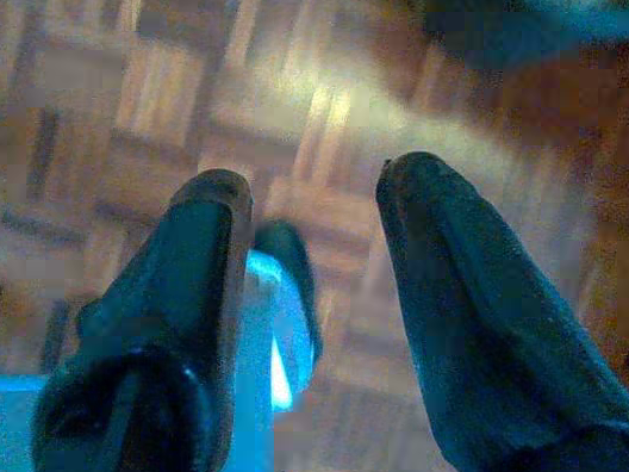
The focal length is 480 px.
What's the depth of the surface at (394, 422) in this frame? [cm]
69.5 cm
What is the depth value of the surface at (69, 271)? [cm]
65.5 cm
Straight-line distance, the surface at (209, 175) to the surface at (78, 126)? [cm]
64.0 cm
How far is the surface at (279, 82) located from the surface at (303, 459)? [cm]
53.2 cm
Along the viewing direction, how far away is the surface at (209, 175)? [cm]
8.7 cm
